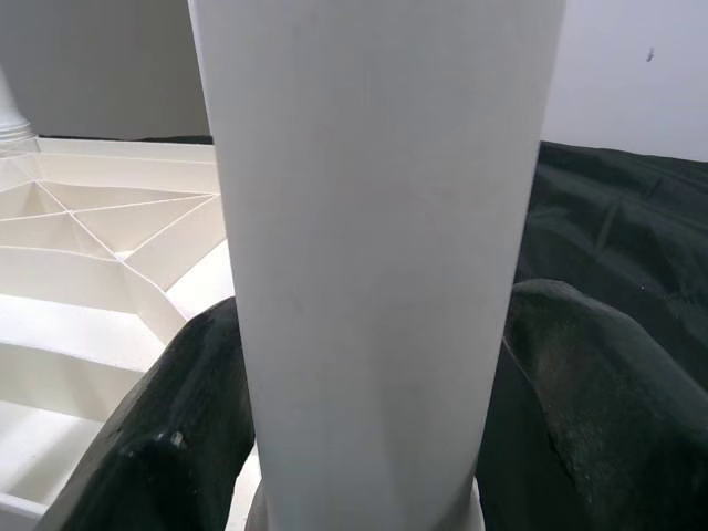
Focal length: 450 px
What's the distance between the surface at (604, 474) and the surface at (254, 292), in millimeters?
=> about 55mm
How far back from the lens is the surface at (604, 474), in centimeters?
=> about 6.3cm
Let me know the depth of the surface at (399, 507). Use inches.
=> about 2.6in
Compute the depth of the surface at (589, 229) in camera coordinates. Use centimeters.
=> about 32.5cm
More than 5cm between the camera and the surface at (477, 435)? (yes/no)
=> yes
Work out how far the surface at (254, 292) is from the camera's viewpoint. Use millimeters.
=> about 59mm
